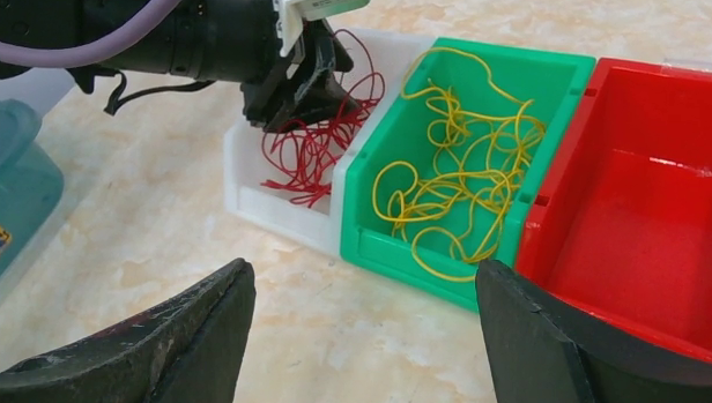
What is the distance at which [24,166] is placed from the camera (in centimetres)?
49.7

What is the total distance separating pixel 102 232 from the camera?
49.9 cm

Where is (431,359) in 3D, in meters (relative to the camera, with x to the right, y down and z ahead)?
(0.050, 0.103, 0.323)

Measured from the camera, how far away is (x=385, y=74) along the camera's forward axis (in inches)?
16.82

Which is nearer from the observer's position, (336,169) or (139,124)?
(336,169)

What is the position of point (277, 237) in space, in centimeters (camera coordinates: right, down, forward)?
(-6.5, 3.0, 42.6)

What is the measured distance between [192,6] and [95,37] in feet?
0.180

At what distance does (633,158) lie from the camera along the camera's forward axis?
35.4 centimetres

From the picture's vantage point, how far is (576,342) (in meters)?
0.081

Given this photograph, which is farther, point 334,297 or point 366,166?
point 334,297

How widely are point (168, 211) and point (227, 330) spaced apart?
393 millimetres

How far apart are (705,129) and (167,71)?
343 mm

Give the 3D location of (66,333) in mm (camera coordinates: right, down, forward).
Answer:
(-247, 113, 437)

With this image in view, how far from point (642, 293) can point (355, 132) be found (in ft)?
0.838

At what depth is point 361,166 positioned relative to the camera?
33.2cm

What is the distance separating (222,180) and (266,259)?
0.376ft

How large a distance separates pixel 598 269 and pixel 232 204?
0.911ft

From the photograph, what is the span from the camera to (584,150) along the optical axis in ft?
1.007

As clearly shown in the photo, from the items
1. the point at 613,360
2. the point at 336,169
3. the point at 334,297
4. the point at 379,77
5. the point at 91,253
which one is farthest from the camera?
the point at 91,253

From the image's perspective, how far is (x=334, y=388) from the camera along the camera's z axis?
0.333 meters

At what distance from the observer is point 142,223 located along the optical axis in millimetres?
487

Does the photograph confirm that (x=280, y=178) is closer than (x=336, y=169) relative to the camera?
No

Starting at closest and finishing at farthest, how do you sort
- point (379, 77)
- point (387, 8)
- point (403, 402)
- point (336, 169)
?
point (403, 402), point (336, 169), point (379, 77), point (387, 8)
